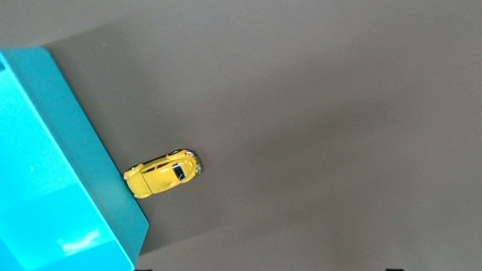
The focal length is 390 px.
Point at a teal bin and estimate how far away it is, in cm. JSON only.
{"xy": [57, 224], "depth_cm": 59.6}
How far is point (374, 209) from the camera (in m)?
0.619
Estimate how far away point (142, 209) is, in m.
0.599
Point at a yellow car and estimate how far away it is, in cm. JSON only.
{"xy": [158, 174], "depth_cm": 55.0}
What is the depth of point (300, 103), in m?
0.555
